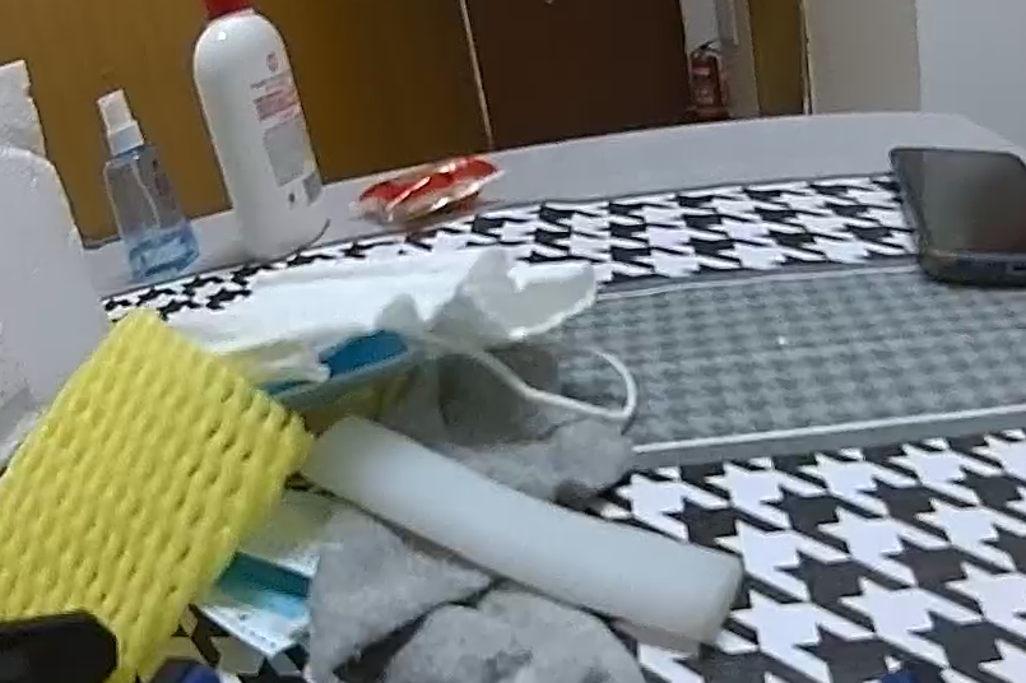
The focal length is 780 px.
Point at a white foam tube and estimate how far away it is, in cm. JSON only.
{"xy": [641, 577], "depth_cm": 15.7}
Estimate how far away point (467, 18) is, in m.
3.46
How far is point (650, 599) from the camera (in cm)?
15.5
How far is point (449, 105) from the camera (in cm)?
309.0
